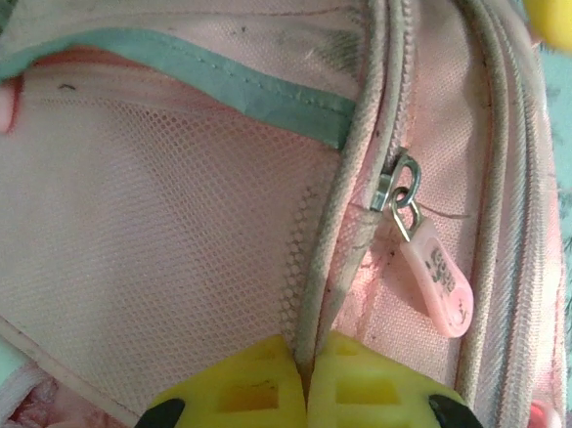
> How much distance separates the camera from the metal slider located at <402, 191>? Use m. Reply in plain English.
From the viewpoint of this photo, the metal slider located at <402, 191> is 0.08m away.
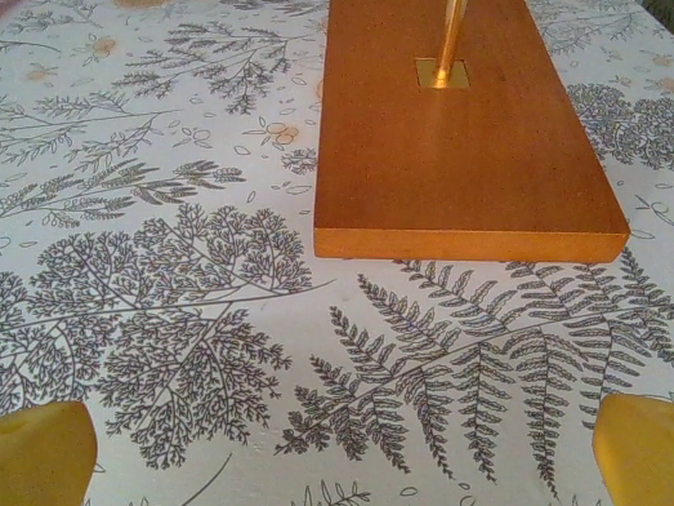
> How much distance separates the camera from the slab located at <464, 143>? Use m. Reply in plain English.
From the viewpoint of this photo, the slab located at <464, 143> is 0.22m away.
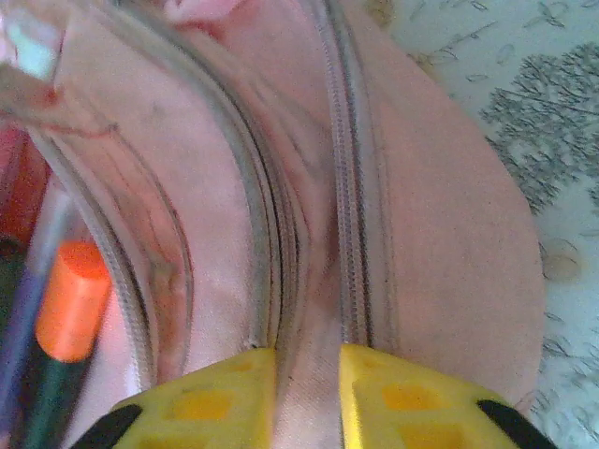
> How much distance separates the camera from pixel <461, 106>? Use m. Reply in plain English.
From the viewpoint of this photo, pixel <461, 106> is 0.15m away.
